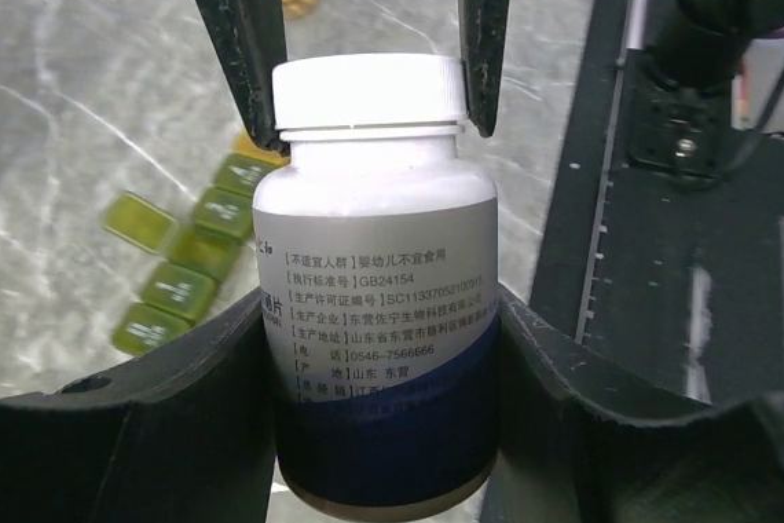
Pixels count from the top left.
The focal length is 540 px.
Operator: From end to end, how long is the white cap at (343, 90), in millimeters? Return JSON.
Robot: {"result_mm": 34}
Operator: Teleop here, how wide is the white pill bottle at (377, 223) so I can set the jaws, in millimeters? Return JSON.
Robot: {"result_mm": 45}
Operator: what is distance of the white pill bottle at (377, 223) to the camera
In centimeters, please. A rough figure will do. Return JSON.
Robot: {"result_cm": 9}
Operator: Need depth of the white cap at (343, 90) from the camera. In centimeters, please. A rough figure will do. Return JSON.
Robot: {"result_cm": 9}
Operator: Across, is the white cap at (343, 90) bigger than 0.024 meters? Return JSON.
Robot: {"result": false}
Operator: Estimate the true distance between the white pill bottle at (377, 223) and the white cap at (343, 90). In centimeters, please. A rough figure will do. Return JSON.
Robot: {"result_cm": 2}
